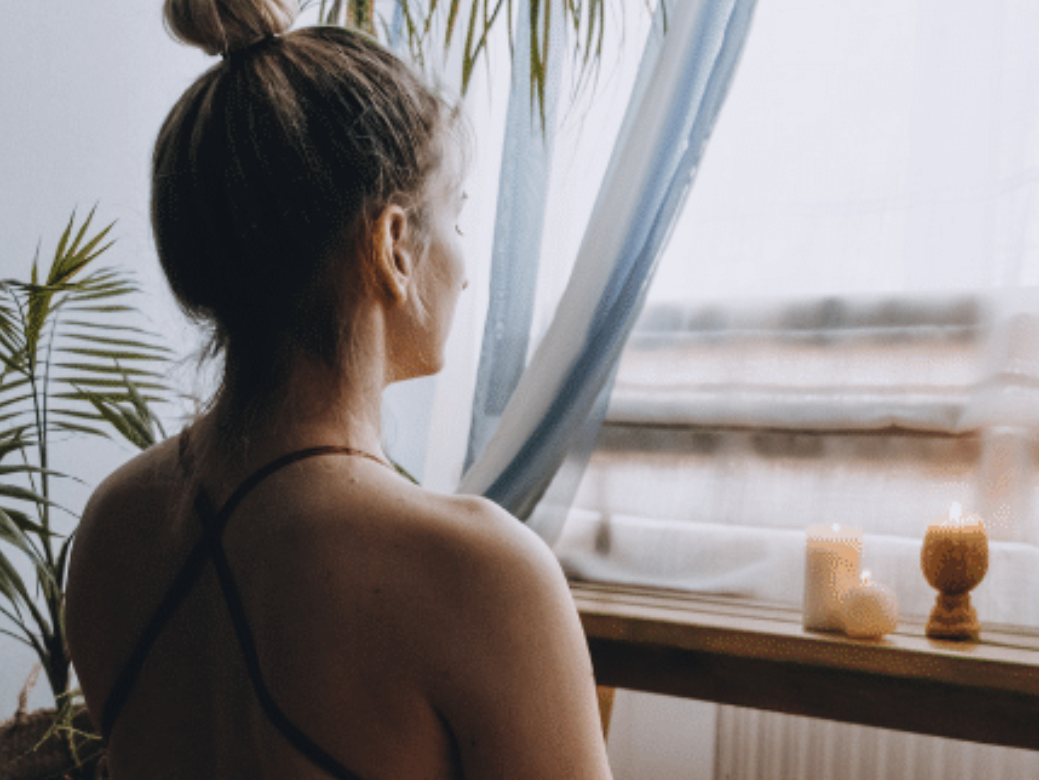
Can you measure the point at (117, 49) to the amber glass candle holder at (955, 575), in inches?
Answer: Around 50.0 inches, point to point.
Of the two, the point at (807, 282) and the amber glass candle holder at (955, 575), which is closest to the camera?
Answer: The amber glass candle holder at (955, 575).
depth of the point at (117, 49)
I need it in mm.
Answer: It's 2319 millimeters away.
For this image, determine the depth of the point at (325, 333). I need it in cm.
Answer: 101.5 centimeters.
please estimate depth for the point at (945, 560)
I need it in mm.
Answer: The point at (945, 560) sits about 1836 millimeters away.
